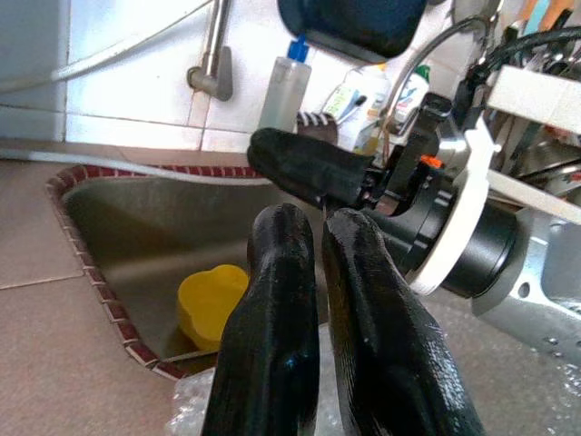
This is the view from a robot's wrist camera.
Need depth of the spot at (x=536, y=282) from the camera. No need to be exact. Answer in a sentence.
That's 0.16 meters.
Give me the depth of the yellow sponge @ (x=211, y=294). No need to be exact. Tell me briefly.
Somewhere near 0.45 meters.
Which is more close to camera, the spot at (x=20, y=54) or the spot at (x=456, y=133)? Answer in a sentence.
The spot at (x=456, y=133) sits closer.
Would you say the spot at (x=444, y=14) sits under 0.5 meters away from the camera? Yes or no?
No.
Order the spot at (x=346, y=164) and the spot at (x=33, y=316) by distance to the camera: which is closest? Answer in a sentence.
The spot at (x=346, y=164) is the nearer one.
